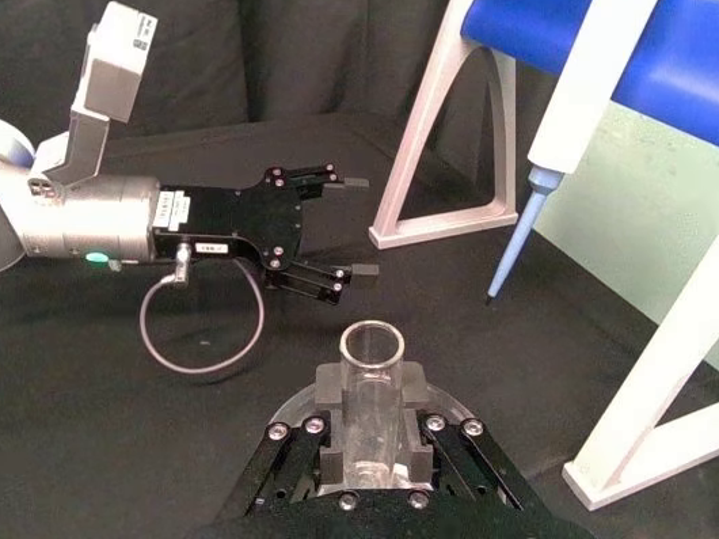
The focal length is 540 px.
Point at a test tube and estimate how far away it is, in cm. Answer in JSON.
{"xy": [379, 375], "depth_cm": 14.0}
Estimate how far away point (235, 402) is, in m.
0.368
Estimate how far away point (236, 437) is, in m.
0.346
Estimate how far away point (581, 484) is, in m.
0.312
